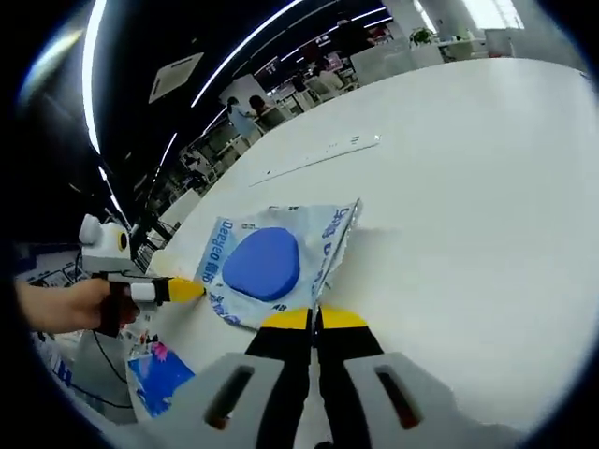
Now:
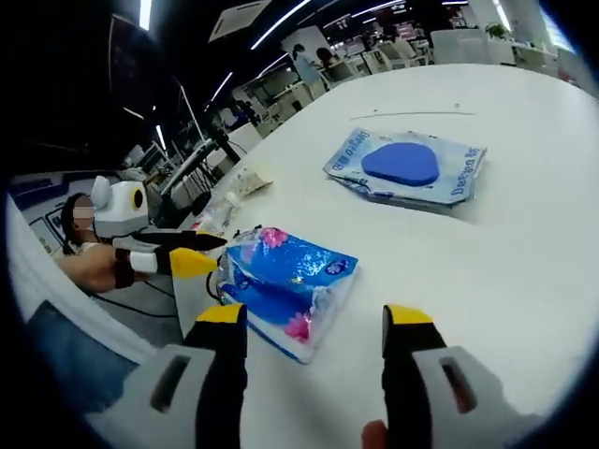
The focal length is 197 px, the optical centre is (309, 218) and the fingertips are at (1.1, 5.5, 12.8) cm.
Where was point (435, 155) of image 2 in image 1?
[296, 239]
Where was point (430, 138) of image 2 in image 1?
[290, 212]
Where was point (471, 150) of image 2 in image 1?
[336, 216]
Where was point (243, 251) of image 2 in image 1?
[141, 364]
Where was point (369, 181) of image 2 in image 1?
[224, 299]
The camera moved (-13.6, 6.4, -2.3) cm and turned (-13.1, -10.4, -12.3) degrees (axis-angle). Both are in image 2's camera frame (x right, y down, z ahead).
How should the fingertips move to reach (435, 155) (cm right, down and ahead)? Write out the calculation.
In image 1: (296, 239)
Lens distortion: too large to triangulate
Depth by eye ≈ 19.3 cm
Right of the camera ≈ 15.1 cm
Down from the camera ≈ -7.6 cm
From the fingertips = (right, down, depth) - fingertips = (15.1, -7.6, 19.3) - (1.1, 5.5, 12.8) = (14.0, -13.1, 6.5) cm
Would closing now pinch that exact spot? no
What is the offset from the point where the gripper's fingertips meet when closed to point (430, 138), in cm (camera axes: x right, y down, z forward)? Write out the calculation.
In image 1: (290, 212)
Lens distortion: too large to triangulate
Depth by eye ≈ 21.3 cm
Right of the camera ≈ 16.1 cm
Down from the camera ≈ -10.7 cm
From the fingertips = (right, down, depth) - fingertips = (16.1, -10.7, 21.3) - (1.1, 5.5, 12.8) = (15.0, -16.2, 8.5) cm
Would closing now pinch that exact spot? no
